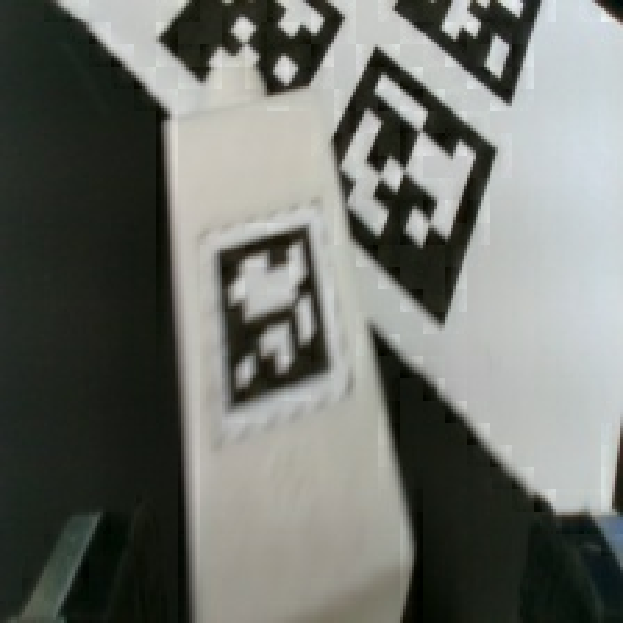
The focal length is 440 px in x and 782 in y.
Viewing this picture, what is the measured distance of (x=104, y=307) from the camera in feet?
0.386

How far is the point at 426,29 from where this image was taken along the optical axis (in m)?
0.162

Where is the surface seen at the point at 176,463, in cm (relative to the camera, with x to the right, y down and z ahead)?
(-3.4, 2.1, 10.7)

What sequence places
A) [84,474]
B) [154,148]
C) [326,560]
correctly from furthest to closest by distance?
[154,148], [84,474], [326,560]

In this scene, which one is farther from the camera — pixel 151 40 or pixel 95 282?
pixel 151 40

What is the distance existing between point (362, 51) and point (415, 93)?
2.0cm

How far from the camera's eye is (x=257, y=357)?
82 mm

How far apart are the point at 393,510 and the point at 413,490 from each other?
0.125 ft

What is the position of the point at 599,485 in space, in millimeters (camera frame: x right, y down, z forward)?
(75, 27, 116)

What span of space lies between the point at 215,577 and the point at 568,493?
9.4cm

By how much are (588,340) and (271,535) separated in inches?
4.16

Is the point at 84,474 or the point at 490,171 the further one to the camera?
the point at 490,171

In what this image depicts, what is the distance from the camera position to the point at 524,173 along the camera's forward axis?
14.7 centimetres

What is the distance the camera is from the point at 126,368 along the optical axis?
0.113m

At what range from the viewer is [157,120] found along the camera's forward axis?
13.8cm

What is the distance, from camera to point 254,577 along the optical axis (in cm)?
7.0

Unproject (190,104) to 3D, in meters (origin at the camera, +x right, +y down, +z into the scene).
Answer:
(-0.040, -0.036, 0.141)

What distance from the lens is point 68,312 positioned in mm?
116

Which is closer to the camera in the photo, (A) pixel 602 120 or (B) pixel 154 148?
(B) pixel 154 148

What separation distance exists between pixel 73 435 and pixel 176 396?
0.024 m

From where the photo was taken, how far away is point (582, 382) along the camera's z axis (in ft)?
0.411

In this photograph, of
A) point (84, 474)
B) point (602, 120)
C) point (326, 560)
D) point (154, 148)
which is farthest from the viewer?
point (602, 120)

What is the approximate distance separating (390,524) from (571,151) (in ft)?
0.391
